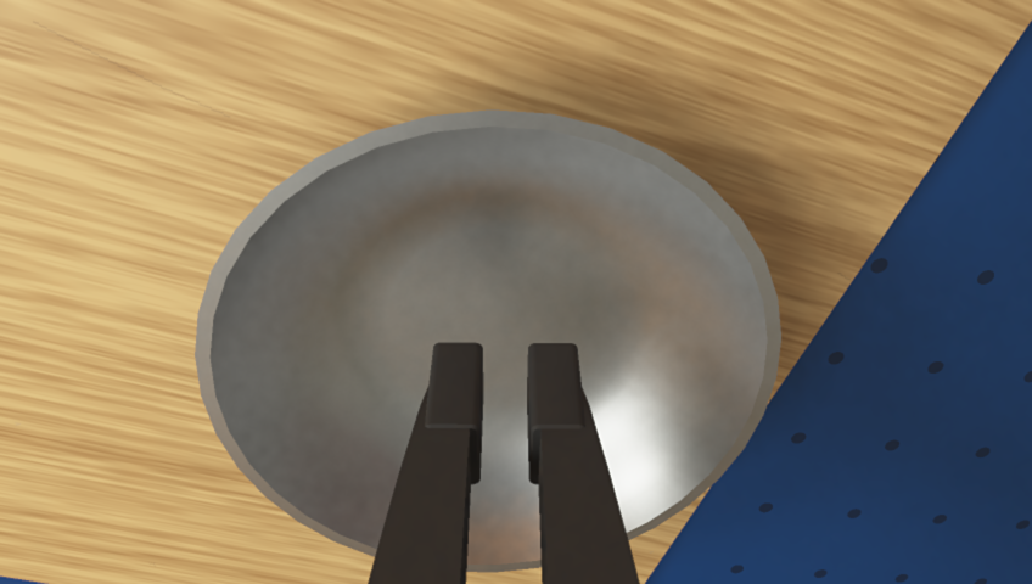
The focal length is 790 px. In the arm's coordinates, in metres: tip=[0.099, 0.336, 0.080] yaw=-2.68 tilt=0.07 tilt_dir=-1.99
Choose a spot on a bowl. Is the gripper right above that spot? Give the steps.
Bowl: pixel (504, 279)
Going straight down, the gripper lands at: (499, 294)
Error right in the image ≈ 0.002 m
Error up in the image ≈ 0.004 m
Image right, in the arm's axes = (cos(yaw), sin(yaw)) = (cos(-2.68), sin(-2.68)) = (-0.895, -0.445)
Image up, in the arm's axes = (-sin(yaw), cos(yaw)) = (0.445, -0.895)
Move = error right * image right + error up * image up = 0.002 * (-0.895, -0.445) + 0.004 * (0.445, -0.895) = (0.000, -0.004) m
Goal = tip + move = (0.099, 0.336) + (0.000, -0.004) = (0.099, 0.332) m
Length of the move = sqrt(0.000^2 + (-0.004)^2) = 0.004 m
Lined up (within 0.02 m)? 0.004 < 0.02, so yes
